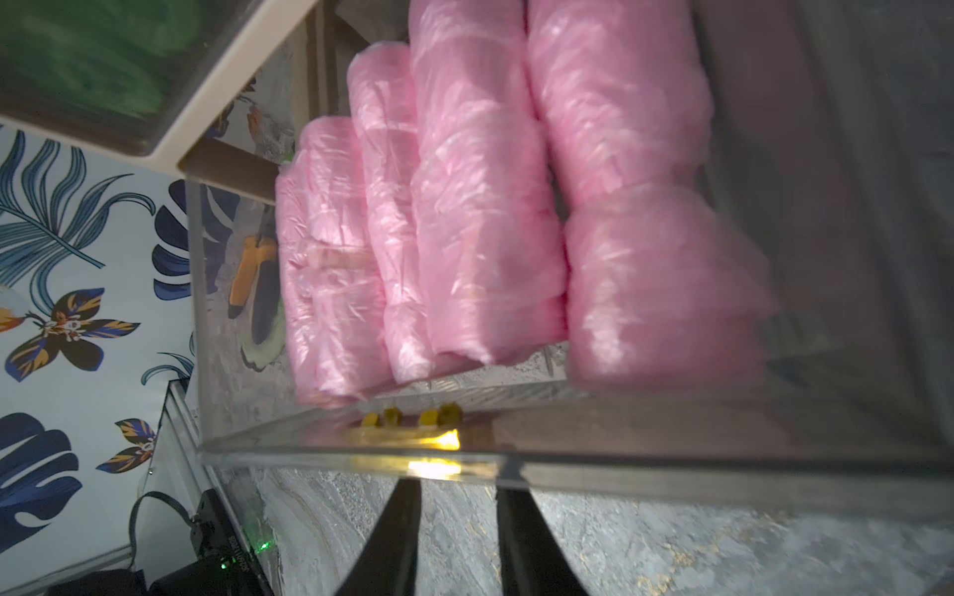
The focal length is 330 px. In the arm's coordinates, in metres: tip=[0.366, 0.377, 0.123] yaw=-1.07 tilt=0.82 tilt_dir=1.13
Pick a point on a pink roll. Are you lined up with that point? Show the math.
Pink roll: pixel (488, 224)
Where the gripper would land if lowered straight down: (464, 482)
Error right in the picture ≈ 0.018 m
Error up in the picture ≈ 0.062 m
Picture right, in the arm's axes = (cos(yaw), sin(yaw)) = (cos(-1.07), sin(-1.07)) = (0.480, -0.877)
Picture up, in the arm's axes = (-sin(yaw), cos(yaw)) = (0.877, 0.480)
Move = error right × picture right + error up × picture up = 0.018 × (0.480, -0.877) + 0.062 × (0.877, 0.480) = (0.063, 0.014) m
Goal = tip + move = (0.366, 0.377) + (0.063, 0.014) = (0.429, 0.391) m
Distance to move = √(0.063² + 0.014²) = 0.065 m
Lined up (within 0.02 m)? 0.065 ≥ 0.02, so no
